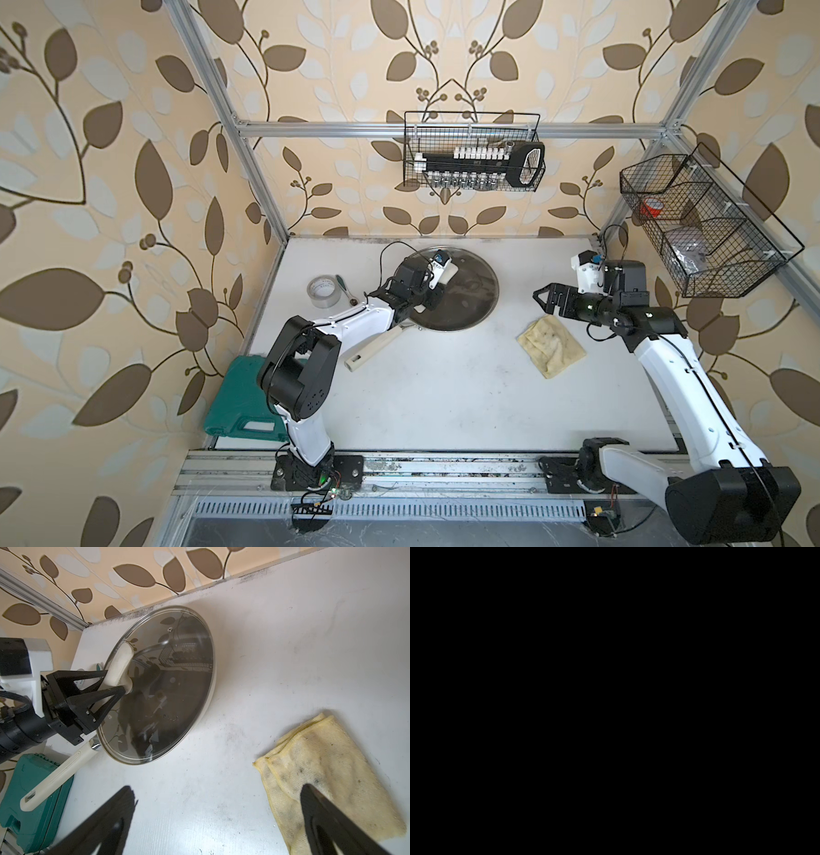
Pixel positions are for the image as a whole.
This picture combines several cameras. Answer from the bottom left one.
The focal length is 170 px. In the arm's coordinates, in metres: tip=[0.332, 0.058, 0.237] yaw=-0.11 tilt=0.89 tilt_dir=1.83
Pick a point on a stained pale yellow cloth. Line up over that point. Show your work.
Stained pale yellow cloth: at (337, 773)
Where the gripper would land: (267, 776)
Gap right in the image ≈ 0.095 m
Gap up in the image ≈ 0.006 m
Image right, in the arm's axes = (cos(yaw), sin(yaw)) = (cos(-0.11), sin(-0.11)) = (0.994, -0.110)
Image up, in the arm's axes = (-sin(yaw), cos(yaw)) = (0.110, 0.994)
Move = gap right × image right + gap up × image up = 0.095 × (0.994, -0.110) + 0.006 × (0.110, 0.994) = (0.095, -0.004) m
Goal = tip + move = (0.332, 0.058) + (0.095, -0.004) = (0.427, 0.054) m
Length of the move = √(0.095² + (-0.004)²) = 0.095 m
Lined up before the move (within 0.02 m)? 0.095 ≥ 0.02, so no
